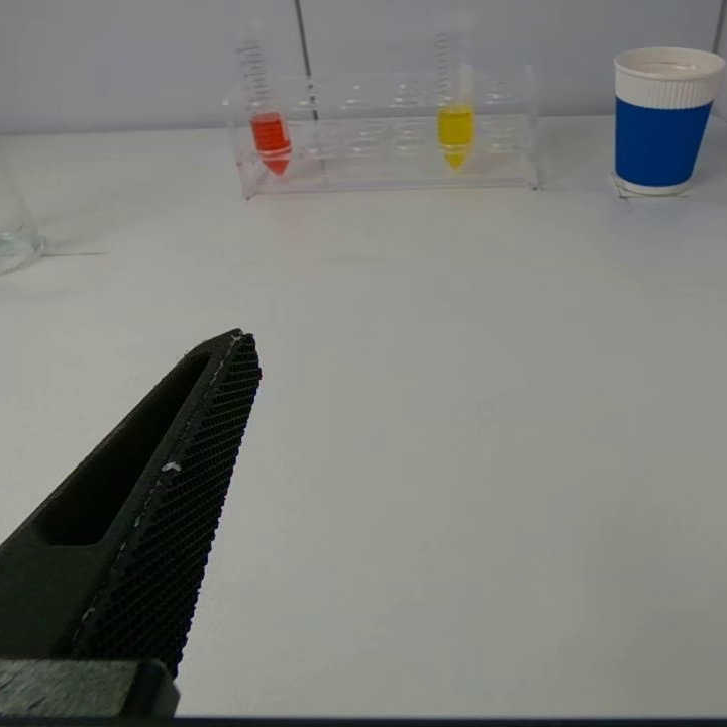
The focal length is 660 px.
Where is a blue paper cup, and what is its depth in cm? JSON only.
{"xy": [667, 77], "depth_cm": 44.0}
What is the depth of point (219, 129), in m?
0.664
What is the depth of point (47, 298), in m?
0.414
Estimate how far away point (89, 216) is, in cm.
51.1
